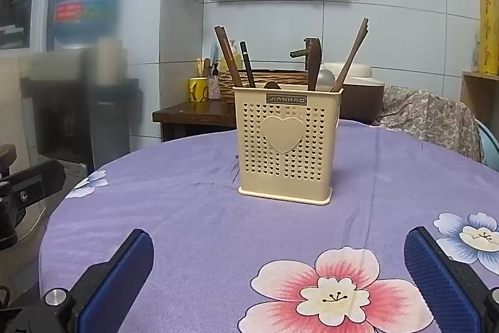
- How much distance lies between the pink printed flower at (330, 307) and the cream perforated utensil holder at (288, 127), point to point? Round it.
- 0.23 m.
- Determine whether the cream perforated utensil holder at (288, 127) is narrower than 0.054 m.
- No.
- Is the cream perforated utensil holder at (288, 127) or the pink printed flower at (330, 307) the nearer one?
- The pink printed flower.
